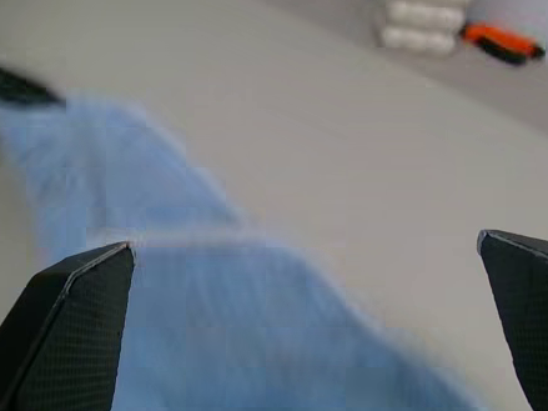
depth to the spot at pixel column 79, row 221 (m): 0.265
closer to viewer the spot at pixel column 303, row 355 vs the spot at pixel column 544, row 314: spot at pixel column 544, row 314
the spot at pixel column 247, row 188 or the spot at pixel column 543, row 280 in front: spot at pixel column 543, row 280
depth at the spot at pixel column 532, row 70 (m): 0.578
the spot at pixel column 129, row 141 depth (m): 0.337
